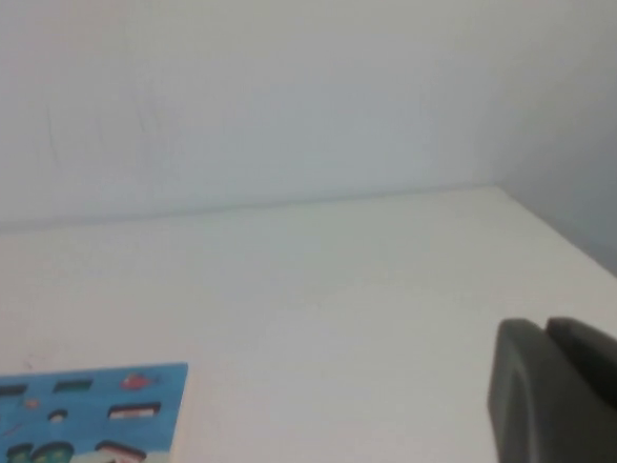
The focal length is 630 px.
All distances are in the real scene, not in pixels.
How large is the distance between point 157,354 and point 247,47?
0.357m

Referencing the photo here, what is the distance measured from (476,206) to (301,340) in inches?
13.21

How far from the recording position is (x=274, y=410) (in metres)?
0.414

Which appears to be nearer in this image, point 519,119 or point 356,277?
point 356,277

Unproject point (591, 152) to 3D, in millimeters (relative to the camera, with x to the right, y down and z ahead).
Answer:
(344, -97, 789)

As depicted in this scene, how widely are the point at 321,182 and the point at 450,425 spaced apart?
42.7 cm

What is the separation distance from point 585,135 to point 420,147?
0.200 m

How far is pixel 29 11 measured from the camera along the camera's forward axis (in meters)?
0.647

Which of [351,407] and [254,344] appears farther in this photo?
[254,344]

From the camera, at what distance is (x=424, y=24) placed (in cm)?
69.5

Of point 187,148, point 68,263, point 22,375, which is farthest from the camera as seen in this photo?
point 187,148

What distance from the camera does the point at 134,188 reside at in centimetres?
75.2

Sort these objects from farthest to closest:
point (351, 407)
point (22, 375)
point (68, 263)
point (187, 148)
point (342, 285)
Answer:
point (187, 148) > point (68, 263) > point (342, 285) > point (22, 375) > point (351, 407)

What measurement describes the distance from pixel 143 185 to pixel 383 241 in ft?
0.967

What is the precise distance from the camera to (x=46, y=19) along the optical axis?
65.2cm

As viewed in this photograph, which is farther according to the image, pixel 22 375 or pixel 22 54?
pixel 22 54

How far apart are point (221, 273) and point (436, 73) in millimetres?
334

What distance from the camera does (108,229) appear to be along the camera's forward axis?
0.744 meters

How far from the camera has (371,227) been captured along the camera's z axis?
698 mm

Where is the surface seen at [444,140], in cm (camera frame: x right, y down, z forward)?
(16.1, -10.8, 76.2)

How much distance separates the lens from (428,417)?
40.0 centimetres

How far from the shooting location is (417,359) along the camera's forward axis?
45.8cm

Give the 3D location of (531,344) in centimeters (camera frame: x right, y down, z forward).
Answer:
(3.5, 1.8, 10.2)
